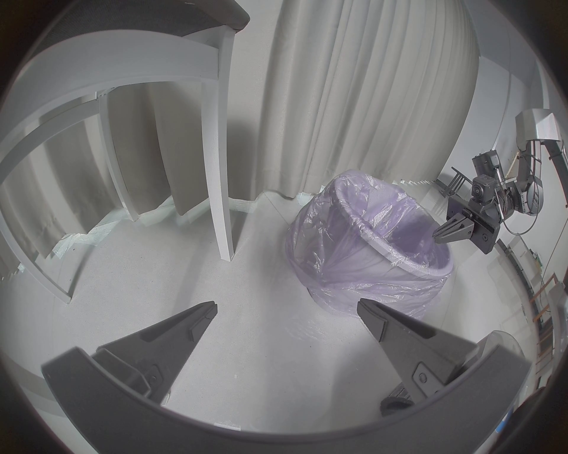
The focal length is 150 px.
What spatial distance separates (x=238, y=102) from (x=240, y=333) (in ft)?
1.755

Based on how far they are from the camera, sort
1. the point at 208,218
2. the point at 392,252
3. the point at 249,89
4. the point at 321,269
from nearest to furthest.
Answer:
1. the point at 392,252
2. the point at 321,269
3. the point at 249,89
4. the point at 208,218

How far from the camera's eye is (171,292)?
0.282 metres

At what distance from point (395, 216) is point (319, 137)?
346 mm

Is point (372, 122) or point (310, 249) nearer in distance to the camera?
point (310, 249)

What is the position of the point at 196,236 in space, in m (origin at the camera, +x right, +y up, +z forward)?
(-0.247, -0.027, 0.409)

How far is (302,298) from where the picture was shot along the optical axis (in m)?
0.334

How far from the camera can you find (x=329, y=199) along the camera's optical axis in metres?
0.206

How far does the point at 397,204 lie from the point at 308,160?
1.086 feet

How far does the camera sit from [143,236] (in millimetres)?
365

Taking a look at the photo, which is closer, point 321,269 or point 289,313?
point 321,269

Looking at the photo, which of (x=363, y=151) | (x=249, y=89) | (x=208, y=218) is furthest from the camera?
(x=363, y=151)

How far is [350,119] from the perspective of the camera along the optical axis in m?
0.480

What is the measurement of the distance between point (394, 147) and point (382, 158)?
0.319ft

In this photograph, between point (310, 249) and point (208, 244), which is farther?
point (208, 244)

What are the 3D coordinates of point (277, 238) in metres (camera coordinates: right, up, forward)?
(-0.016, -0.036, 0.455)

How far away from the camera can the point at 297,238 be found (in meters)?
0.238

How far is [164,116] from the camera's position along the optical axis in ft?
0.757

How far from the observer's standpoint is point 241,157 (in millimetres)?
420

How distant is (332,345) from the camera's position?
0.860ft

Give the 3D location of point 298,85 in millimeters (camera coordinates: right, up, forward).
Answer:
(46, 403, 339)

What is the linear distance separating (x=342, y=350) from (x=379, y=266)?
0.742 feet

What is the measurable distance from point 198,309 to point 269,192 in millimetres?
586
